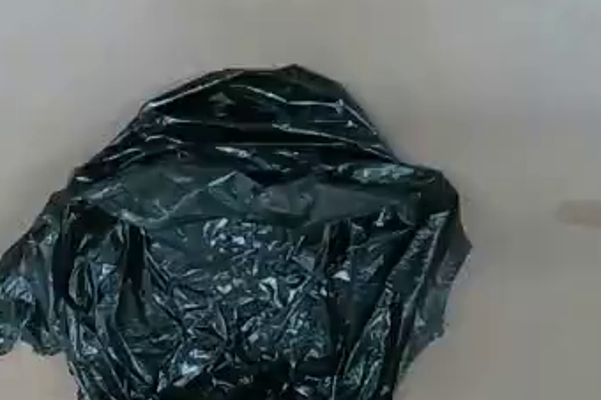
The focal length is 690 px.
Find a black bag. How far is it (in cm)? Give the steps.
Pixel: (239, 273)
Edges: (91, 162), (391, 395)
Span in the image = sqrt((391 - 91)^2 + (395 - 162)^2) = 380 px
True span: about 32.2 cm
Distance = focal length * true span / span in the image = 690 * 32.2 / 380 = 58.5 cm
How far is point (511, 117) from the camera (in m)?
0.577
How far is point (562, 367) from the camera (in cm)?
64.1
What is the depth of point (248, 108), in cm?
54.3
